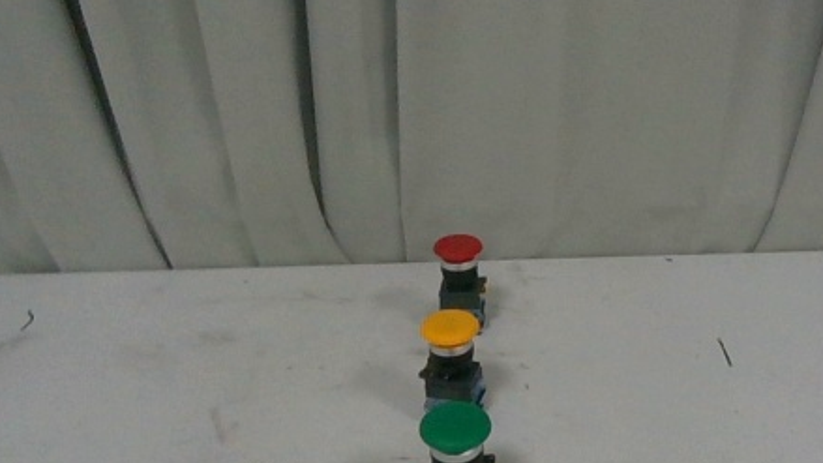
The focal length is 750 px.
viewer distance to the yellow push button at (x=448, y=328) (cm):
48.4
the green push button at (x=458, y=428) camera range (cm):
40.1
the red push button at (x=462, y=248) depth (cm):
58.2
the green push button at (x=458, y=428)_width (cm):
3.7
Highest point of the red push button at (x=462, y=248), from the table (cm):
7.8
